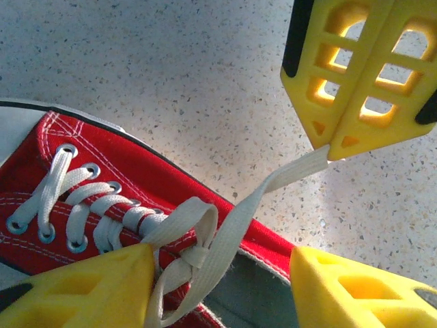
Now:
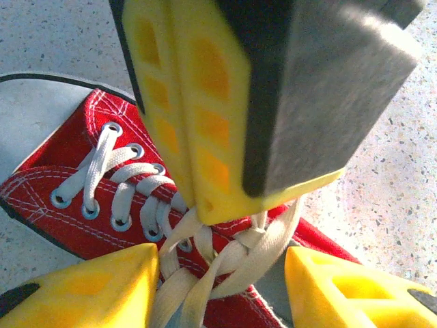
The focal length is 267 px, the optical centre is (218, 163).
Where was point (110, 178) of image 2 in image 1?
[65, 201]
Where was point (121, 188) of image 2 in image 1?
[75, 211]
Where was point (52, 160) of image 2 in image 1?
[6, 187]
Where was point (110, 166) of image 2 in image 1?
[64, 189]
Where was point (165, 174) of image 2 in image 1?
[120, 192]
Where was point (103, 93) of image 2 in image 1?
[57, 115]
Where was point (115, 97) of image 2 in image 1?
[70, 118]
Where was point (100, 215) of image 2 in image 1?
[56, 238]
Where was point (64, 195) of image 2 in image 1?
[20, 221]
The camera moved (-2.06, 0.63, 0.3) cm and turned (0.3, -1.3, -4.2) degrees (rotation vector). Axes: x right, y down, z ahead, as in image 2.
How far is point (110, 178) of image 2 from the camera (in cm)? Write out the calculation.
In image 1: (65, 201)
Lens distortion: small
With the camera's turn undone = (65, 201) rotated by (-0.3, 1.3, 4.2) degrees = (70, 191)
Disparity in x = 70 - 110 = -40 px
Pixels from centre = 70 - 218 = -148 px
Depth = (focal length * move right - pixels from centre * move ahead) / disparity = (267 * (-2.06) - (-148) * 0.3) / (-40) = (-550.02 - (-44.4)) / (-40) = -505.62 / (-40) = 12.6 cm
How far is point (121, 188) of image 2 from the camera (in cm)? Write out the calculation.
In image 1: (75, 211)
Lens distortion: small
With the camera's turn undone = (75, 211) rotated by (-0.3, 1.3, 4.2) degrees = (79, 202)
Disparity in x = 79 - 121 = -42 px
Pixels from centre = 79 - 218 = -139 px
Depth = (focal length * move right - pixels from centre * move ahead) / disparity = (267 * (-2.06) - (-139) * 0.3) / (-42) = (-550.02 - (-41.7)) / (-42) = -508.32 / (-42) = 12.1 cm
